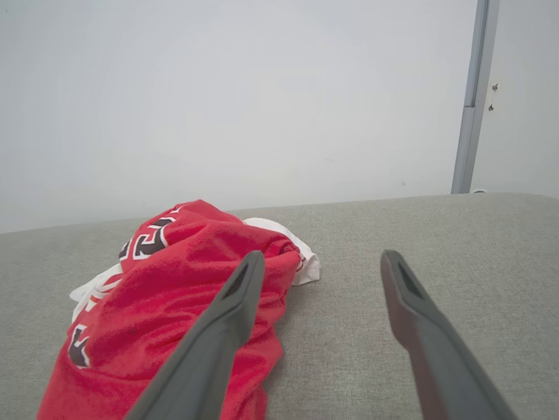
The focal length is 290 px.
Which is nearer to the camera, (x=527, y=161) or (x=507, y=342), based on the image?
(x=507, y=342)

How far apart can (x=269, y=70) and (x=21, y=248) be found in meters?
0.512

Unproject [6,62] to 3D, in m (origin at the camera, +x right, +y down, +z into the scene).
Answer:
(-0.495, -0.267, 0.579)

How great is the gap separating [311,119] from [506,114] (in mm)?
387

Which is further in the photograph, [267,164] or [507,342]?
[267,164]

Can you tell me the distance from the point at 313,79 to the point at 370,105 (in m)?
0.117

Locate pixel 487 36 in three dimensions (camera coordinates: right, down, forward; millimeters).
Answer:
(367, -310, 482)

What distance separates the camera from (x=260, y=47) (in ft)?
1.741

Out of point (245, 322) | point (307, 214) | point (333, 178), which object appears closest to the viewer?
point (245, 322)

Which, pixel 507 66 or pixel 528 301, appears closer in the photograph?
pixel 528 301

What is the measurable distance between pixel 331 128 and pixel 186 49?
289mm

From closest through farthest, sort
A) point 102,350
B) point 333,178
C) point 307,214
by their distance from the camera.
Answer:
point 102,350
point 307,214
point 333,178

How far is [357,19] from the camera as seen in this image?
19.65 inches

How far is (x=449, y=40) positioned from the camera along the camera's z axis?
493mm

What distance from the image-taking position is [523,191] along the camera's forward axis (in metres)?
0.571

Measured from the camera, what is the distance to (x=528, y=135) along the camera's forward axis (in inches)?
20.94

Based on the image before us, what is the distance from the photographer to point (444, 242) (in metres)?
0.307

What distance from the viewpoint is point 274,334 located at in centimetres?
20.8

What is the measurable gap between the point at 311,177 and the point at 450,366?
557 millimetres

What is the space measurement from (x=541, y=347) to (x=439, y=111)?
0.479 m

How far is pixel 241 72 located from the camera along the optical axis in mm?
548

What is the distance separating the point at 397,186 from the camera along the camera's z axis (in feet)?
1.948

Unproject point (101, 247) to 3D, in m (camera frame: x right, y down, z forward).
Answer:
(-0.265, 0.056, 0.459)
